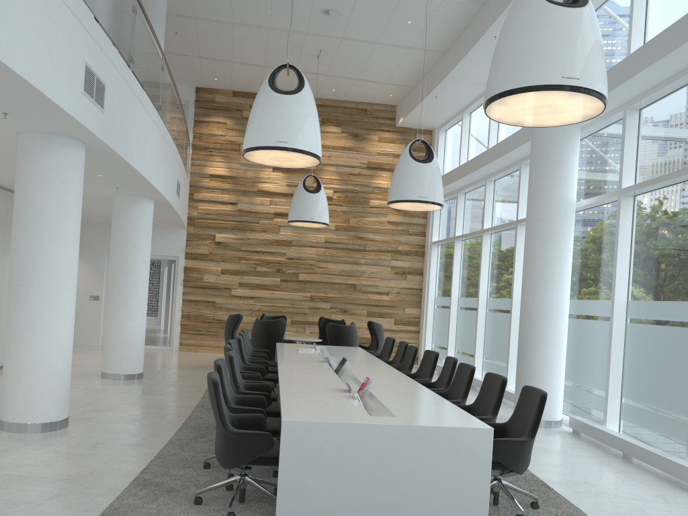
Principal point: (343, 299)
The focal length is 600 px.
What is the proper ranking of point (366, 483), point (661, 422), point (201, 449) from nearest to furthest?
point (366, 483) < point (201, 449) < point (661, 422)

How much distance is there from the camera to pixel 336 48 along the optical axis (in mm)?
12213

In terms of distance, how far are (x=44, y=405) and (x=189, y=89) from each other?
11003mm

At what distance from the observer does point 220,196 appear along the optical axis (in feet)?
49.6

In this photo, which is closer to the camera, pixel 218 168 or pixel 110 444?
pixel 110 444

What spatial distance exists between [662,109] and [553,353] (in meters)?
3.32

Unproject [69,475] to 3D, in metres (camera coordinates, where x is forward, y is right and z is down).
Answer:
(4.88, -2.25, 1.44)

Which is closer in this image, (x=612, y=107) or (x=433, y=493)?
(x=433, y=493)

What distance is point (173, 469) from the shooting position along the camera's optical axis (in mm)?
5165

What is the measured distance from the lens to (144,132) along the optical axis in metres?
8.07

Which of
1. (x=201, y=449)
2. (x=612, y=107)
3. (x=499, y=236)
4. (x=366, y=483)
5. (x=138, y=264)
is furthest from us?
(x=499, y=236)

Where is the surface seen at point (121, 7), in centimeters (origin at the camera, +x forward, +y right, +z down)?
(683, -255, -334)

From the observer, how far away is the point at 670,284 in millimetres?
6676

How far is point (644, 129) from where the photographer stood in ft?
24.2

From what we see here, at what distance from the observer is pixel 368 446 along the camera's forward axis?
4.12m

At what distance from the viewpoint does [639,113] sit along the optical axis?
751 cm

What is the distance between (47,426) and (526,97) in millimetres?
5551

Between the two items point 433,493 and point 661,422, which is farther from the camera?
point 661,422

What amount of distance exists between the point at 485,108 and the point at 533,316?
14.5 feet

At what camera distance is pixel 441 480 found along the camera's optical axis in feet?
13.7

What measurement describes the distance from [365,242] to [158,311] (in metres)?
5.56

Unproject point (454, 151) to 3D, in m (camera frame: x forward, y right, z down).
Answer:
(14.61, 2.71, -3.62)

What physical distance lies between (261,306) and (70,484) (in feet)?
34.8
